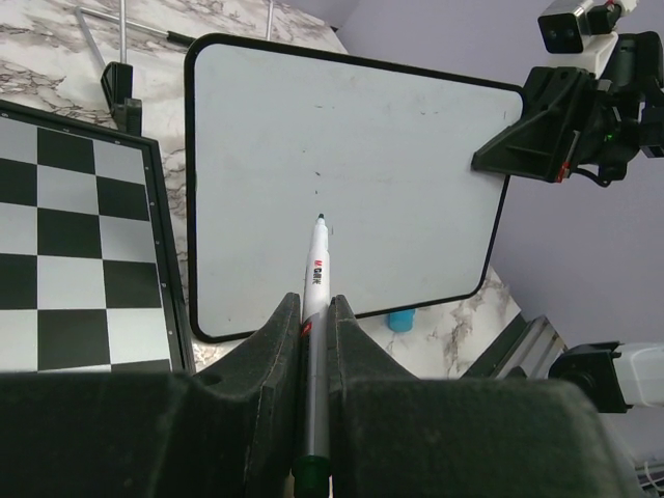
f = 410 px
Estimate the camera's range to the board near (90, 291). Use inches. Leave out the unit. Answer: 9.9
Quick one: is the whiteboard under 3.3 in wide? (yes/no) Answer: No.
How much distance separates the camera from the marker in inches? Leave out the unit. Answer: 5.0
what depth is the whiteboard at
Use inches. Leave out the unit. Answer: 11.0
